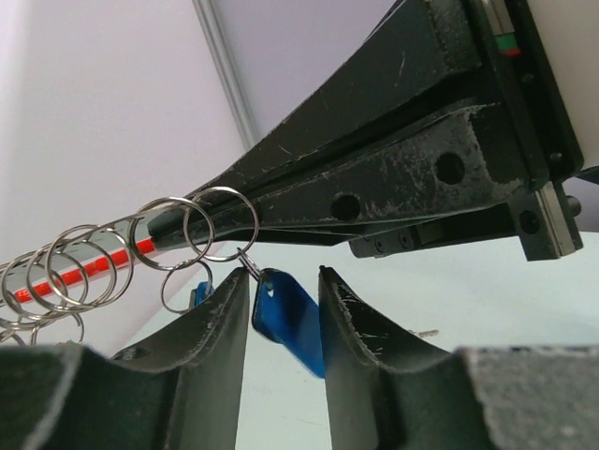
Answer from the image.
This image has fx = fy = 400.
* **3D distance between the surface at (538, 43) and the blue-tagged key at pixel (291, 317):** 10.4 cm
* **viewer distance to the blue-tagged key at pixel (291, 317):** 14.0 cm
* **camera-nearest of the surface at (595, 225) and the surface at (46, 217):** the surface at (46, 217)
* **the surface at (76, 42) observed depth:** 59.8 cm
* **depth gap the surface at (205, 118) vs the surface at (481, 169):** 73.7 cm
